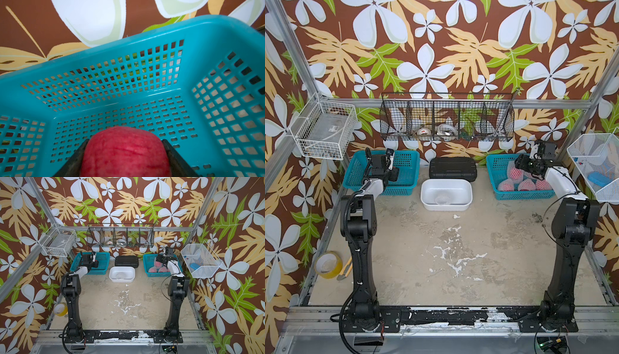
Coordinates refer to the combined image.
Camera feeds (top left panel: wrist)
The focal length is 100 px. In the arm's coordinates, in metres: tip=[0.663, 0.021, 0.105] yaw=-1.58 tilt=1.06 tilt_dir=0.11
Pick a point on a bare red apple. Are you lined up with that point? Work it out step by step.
Bare red apple: at (124, 158)
Spot straight below the gripper: (125, 145)
Gap right in the picture: about 0.007 m
Gap up in the picture: about -0.010 m
Picture right, in the arm's axes = (cos(yaw), sin(yaw)) = (cos(-1.58), sin(-1.58)) = (-0.009, -1.000)
Picture up, in the arm's axes = (-sin(yaw), cos(yaw)) = (1.000, -0.009)
Move = gap right * picture right + gap up * picture up = 0.007 * (-0.009, -1.000) + (-0.010) * (1.000, -0.009) = (-0.010, -0.007) m
Target = tip + move = (0.663, 0.021) + (-0.010, -0.007) = (0.653, 0.014) m
Distance to move = sqrt((-0.010)^2 + (-0.007)^2) = 0.012 m
Lined up (within 0.02 m)? 0.012 < 0.02, so yes
